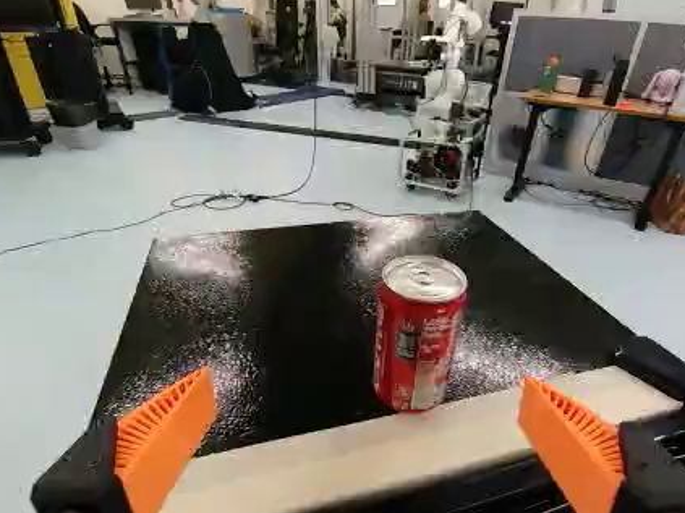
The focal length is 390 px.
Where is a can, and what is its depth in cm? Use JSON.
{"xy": [420, 334], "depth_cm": 24.1}
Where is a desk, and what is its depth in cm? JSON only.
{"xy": [608, 104], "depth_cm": 246.9}
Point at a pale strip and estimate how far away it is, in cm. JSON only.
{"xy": [326, 479], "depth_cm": 24.7}
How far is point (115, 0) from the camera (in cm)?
536.7
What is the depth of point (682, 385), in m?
0.31
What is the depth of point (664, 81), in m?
2.54
